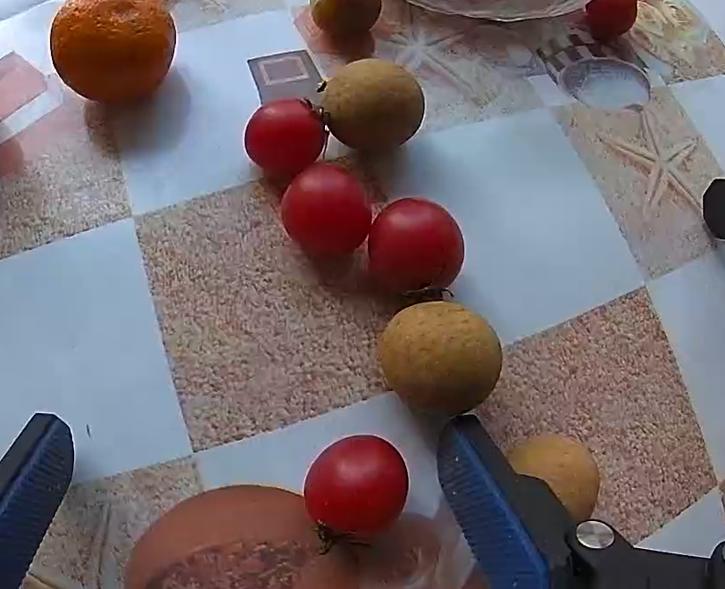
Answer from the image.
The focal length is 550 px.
(1) From the camera's point of view, is the cherry tomato at <356, 486> more than 200 millimetres away? Write 1 for yes and 0 for no.
Solution: 0
(2) Which is the closer of the two, the surface at <89, 147> or the surface at <484, 562>?
Solution: The surface at <484, 562>
(3) how far is the cherry tomato at <356, 486> from the surface at <292, 426> in real life
Solution: 26 millimetres
